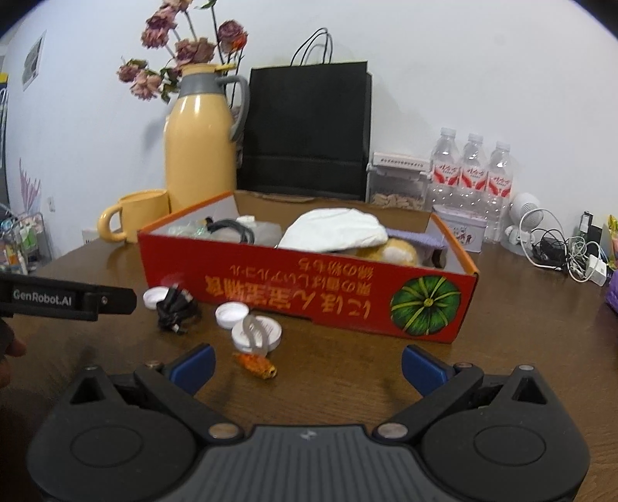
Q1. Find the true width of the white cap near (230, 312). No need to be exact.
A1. around 3 centimeters

